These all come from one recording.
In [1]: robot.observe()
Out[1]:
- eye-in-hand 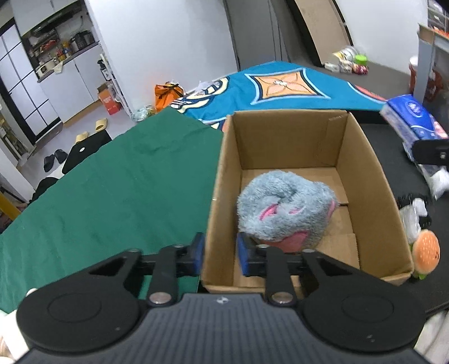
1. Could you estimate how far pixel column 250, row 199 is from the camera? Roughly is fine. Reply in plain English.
As far as I can tell, pixel column 250, row 199 is 192mm from the camera.
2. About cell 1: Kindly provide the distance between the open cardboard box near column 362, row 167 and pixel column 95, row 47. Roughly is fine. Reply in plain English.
From the open cardboard box near column 362, row 167 to pixel column 95, row 47 it is 2581mm.
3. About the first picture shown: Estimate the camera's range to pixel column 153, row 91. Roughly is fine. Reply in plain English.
Looking through the camera, pixel column 153, row 91 is about 1315mm away.
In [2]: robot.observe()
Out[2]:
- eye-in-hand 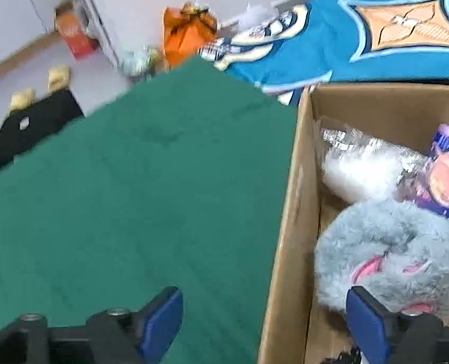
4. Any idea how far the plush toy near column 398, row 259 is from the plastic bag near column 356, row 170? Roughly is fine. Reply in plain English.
The Euclidean distance from the plush toy near column 398, row 259 to the plastic bag near column 356, row 170 measures 83mm.
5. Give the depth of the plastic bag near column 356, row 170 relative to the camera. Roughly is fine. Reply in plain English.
From the viewpoint of this photo, the plastic bag near column 356, row 170 is 248mm away.
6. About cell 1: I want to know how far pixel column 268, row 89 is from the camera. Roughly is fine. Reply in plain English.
The camera sees pixel column 268, row 89 at a depth of 472mm.
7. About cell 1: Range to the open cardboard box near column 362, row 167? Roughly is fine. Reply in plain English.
The distance from the camera to the open cardboard box near column 362, row 167 is 183mm.
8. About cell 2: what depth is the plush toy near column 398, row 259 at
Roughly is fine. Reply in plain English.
The distance from the camera to the plush toy near column 398, row 259 is 179mm.
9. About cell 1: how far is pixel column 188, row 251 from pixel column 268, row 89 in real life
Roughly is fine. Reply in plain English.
Going straight from pixel column 268, row 89 to pixel column 188, row 251 covers 479mm.
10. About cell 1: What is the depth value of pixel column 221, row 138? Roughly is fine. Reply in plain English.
Pixel column 221, row 138 lies at roughly 383mm from the camera.
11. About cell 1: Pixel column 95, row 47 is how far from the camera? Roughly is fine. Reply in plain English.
The camera's distance to pixel column 95, row 47 comes out to 1593mm.
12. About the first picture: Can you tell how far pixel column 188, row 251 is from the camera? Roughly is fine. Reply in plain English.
Pixel column 188, row 251 has a depth from the camera of 106mm.
